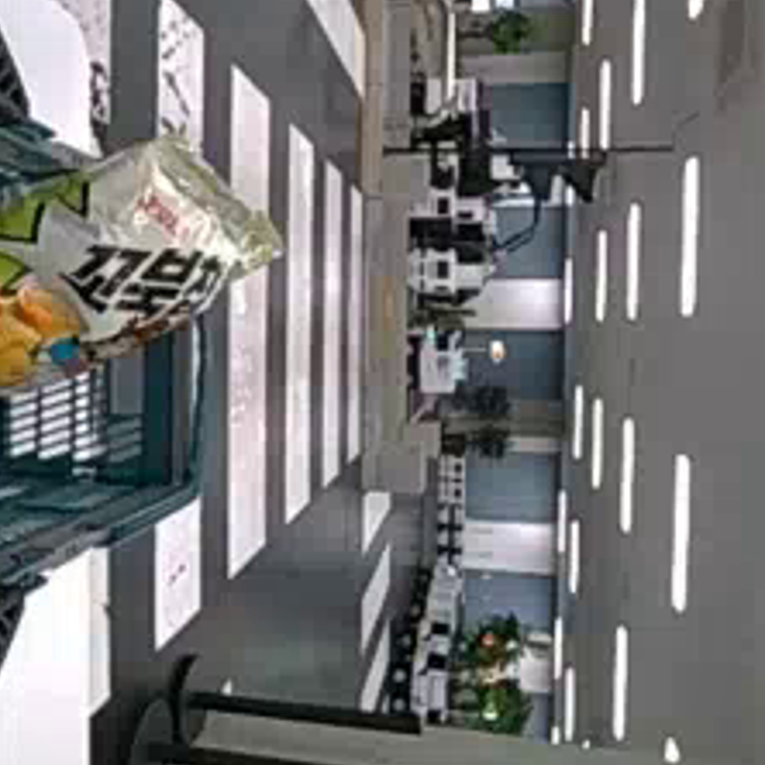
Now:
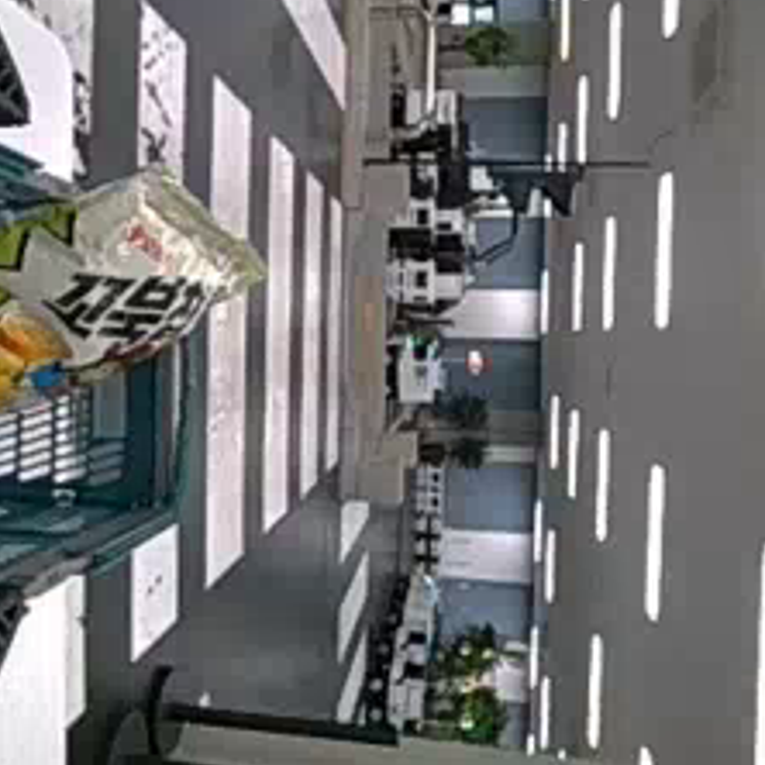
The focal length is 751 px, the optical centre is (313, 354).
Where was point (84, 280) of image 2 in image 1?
[99, 252]
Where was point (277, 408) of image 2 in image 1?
[298, 399]
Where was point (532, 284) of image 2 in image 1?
[554, 273]
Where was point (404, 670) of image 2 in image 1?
[428, 661]
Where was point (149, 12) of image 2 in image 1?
[167, 1]
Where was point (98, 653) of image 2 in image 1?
[122, 640]
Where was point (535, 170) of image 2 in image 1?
[558, 157]
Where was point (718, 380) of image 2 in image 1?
[745, 368]
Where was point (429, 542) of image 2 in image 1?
[451, 533]
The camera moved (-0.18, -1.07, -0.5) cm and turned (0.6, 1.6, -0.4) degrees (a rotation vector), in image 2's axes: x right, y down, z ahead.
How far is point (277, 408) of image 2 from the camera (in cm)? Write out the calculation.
Same point in image 1: (298, 399)
Lens distortion: small
Without the rotation = (298, 399) rotated by (-0.6, -1.6, 0.4) degrees = (277, 407)
Parallax in y = 407 - 408 = -1 px, too small to triangulate
Estimated depth ≈ 445.1 cm
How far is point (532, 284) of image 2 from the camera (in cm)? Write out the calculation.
Same point in image 1: (554, 273)
Lens distortion: small
Without the rotation = (554, 273) rotated by (-0.6, -1.6, 0.4) degrees = (531, 283)
Parallax in x = 531 - 532 = -1 px, too small to triangulate
Estimated depth ≈ 1399.6 cm
